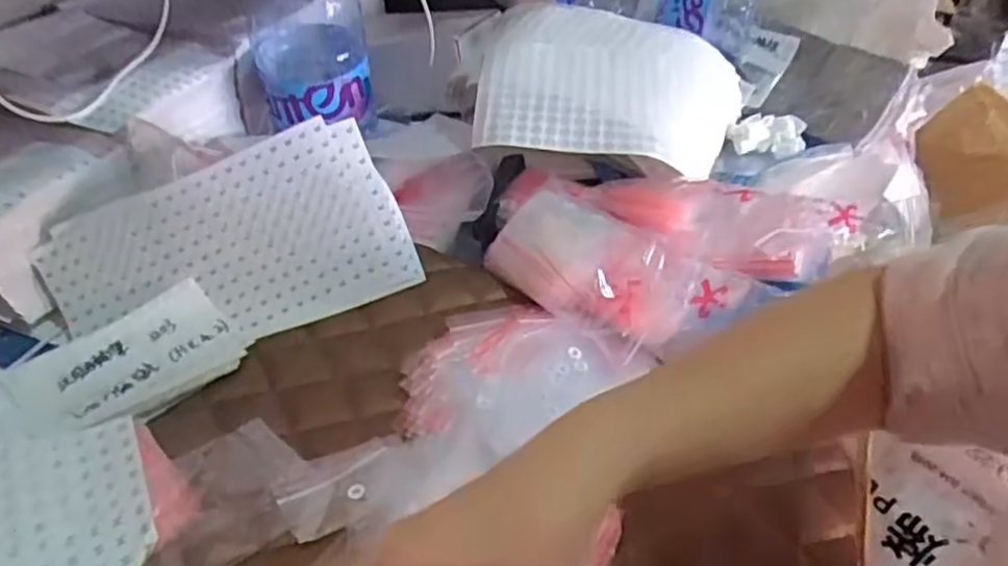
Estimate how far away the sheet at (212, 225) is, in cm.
52.1
